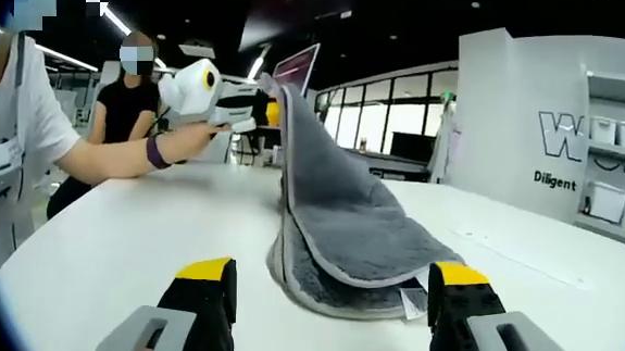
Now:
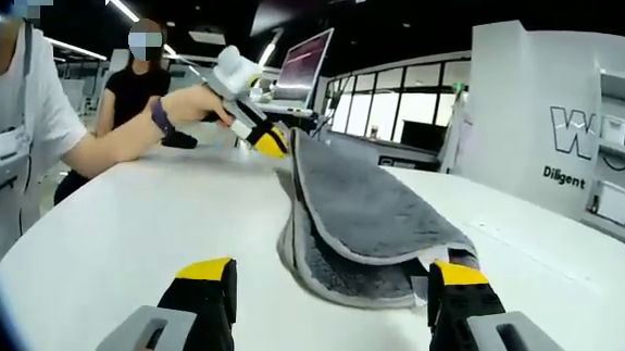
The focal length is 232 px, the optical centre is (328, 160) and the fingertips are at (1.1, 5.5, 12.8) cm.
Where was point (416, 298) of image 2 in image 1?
[406, 309]
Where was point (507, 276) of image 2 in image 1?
[500, 284]
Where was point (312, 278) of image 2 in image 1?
[301, 291]
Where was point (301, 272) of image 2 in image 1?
[290, 285]
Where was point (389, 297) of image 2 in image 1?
[377, 308]
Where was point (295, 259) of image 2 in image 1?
[284, 272]
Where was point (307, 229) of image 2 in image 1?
[295, 243]
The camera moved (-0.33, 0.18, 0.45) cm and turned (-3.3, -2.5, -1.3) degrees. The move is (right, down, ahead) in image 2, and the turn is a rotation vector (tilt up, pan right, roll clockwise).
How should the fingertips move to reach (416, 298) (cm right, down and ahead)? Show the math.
In image 1: (406, 309)
Lens distortion: too large to triangulate
Estimated depth ≈ 13.3 cm
Right of the camera ≈ 6.2 cm
Down from the camera ≈ 9.7 cm
Offset = (right, down, depth) - fingertips = (6.2, 9.7, 13.3) - (1.1, 5.5, 12.8) = (5.1, 4.2, 0.5) cm
If I closed now, would that point be between the fingertips? no
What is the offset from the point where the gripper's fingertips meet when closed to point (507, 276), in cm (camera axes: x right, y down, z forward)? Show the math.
In image 1: (500, 284)
Lens distortion: too large to triangulate
Estimated depth ≈ 17.0 cm
Right of the camera ≈ 19.3 cm
Down from the camera ≈ 12.6 cm
Offset = (right, down, depth) - fingertips = (19.3, 12.6, 17.0) - (1.1, 5.5, 12.8) = (18.2, 7.1, 4.2) cm
If I closed now, would that point be between the fingertips? no
